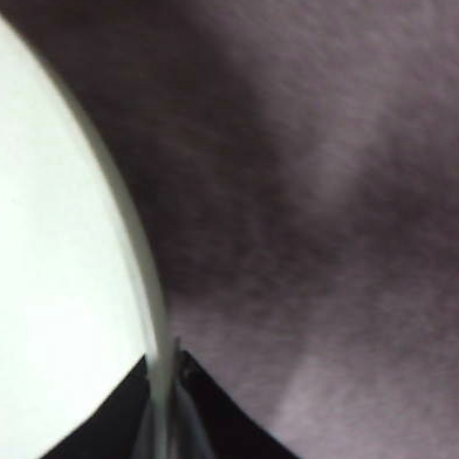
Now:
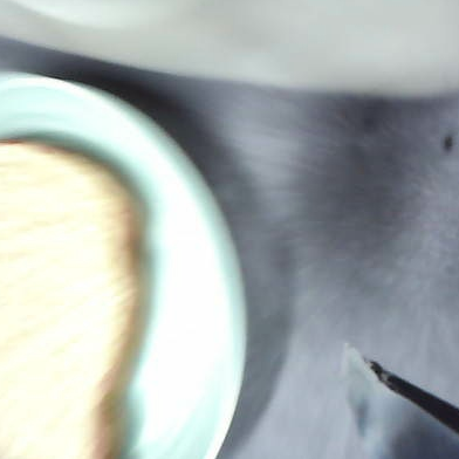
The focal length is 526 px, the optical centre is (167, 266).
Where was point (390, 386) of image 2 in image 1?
on the gripper
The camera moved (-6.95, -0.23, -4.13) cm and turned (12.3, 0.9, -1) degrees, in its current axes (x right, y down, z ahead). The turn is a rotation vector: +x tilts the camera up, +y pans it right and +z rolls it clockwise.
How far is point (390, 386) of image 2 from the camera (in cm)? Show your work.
In image 1: it moves with the camera, so can't triangulate
Estimated depth ≈ 11.4 cm
